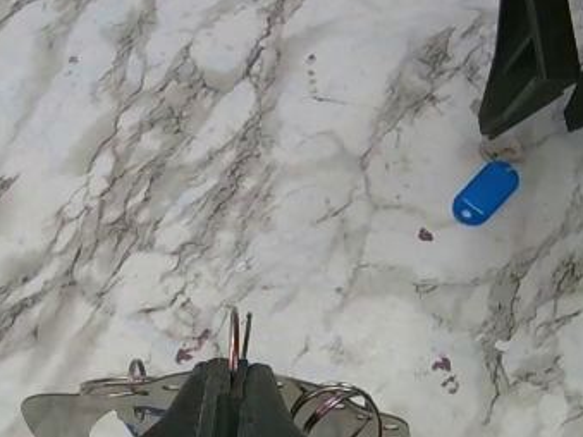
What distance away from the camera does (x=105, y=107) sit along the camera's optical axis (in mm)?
458

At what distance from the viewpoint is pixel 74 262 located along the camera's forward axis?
15.36 inches

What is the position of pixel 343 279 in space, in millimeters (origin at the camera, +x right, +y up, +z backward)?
(28, -35, -377)

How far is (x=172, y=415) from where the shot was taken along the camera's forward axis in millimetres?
107

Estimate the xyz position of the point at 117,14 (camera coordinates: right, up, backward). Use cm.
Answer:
(-12.8, 14.8, -50.8)

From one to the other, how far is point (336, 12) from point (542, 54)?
0.699 ft

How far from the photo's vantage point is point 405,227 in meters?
0.394

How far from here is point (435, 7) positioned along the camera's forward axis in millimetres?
496

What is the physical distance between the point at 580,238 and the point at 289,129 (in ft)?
0.607

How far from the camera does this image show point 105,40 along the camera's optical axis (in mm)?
493

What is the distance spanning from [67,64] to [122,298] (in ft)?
0.644

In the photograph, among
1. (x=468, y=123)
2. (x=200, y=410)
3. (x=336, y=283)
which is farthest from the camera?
(x=468, y=123)

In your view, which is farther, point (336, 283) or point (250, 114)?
point (250, 114)

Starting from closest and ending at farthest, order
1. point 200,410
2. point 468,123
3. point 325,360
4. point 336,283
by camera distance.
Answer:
1. point 200,410
2. point 325,360
3. point 336,283
4. point 468,123

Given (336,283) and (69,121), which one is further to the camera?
(69,121)

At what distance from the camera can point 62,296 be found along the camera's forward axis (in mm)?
378

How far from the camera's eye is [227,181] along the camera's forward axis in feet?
1.371

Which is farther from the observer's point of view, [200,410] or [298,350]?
[298,350]

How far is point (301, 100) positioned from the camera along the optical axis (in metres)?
0.453

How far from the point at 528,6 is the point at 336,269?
161mm

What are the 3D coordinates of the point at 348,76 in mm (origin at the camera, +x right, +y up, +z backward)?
(37, 93, -463)

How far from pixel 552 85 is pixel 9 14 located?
0.396m

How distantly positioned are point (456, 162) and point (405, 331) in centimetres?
11.8
